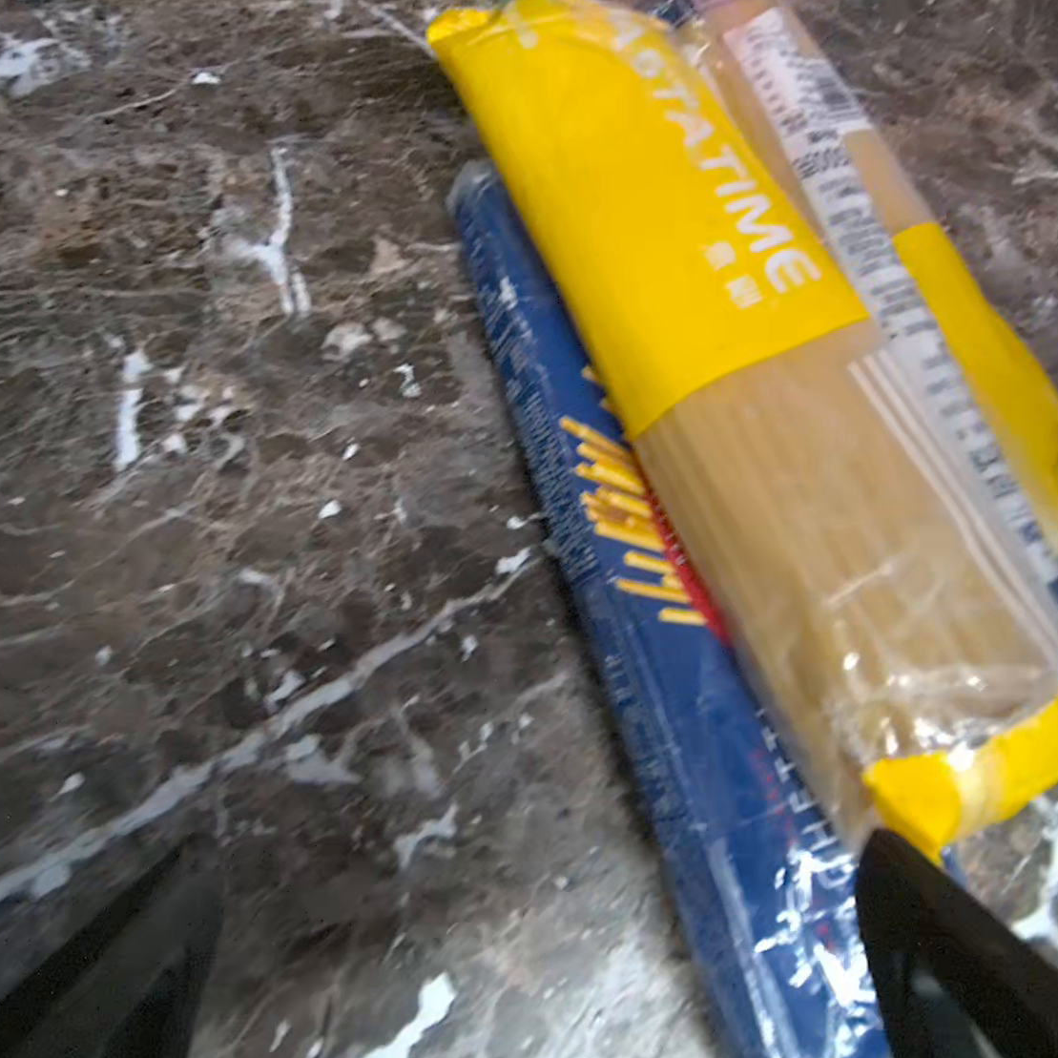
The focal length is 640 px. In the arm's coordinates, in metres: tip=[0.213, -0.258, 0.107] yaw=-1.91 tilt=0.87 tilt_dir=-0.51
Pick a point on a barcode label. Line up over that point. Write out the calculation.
Barcode label: at (811, 106)
Spot straight below the gripper: (461, 827)
Gap right in the image ≈ 0.108 m
Gap up in the image ≈ 0.216 m
Image right, in the arm's axes = (cos(yaw), sin(yaw)) = (cos(-1.91), sin(-1.91)) = (-0.333, -0.943)
Image up, in the arm's axes = (-sin(yaw), cos(yaw)) = (0.943, -0.333)
Move = gap right · image right + gap up · image up = 0.108 · (-0.333, -0.943) + 0.216 · (0.943, -0.333) = (0.168, -0.174) m
Goal = tip + move = (0.213, -0.258) + (0.168, -0.174) = (0.381, -0.432) m
Length of the move = √(0.168² + (-0.174)²) = 0.242 m
Lined up before moving (within 0.02 m)? 0.242 ≥ 0.02, so no
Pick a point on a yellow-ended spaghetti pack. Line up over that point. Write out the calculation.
Yellow-ended spaghetti pack: at (925, 658)
Spot straight below the gripper: (461, 827)
Gap right in the image ≈ 0.101 m
Gap up in the image ≈ 0.036 m
Image right, in the arm's axes = (cos(yaw), sin(yaw)) = (cos(-1.91), sin(-1.91)) = (-0.333, -0.943)
Image up, in the arm's axes = (-sin(yaw), cos(yaw)) = (0.943, -0.333)
Move = gap right · image right + gap up · image up = 0.101 · (-0.333, -0.943) + 0.036 · (0.943, -0.333) = (0.000, -0.107) m
Goal = tip + move = (0.213, -0.258) + (0.000, -0.107) = (0.213, -0.365) m
Length of the move = √(0.000² + (-0.107)²) = 0.107 m
Lined up before moving (within 0.02 m)? 0.107 ≥ 0.02, so no
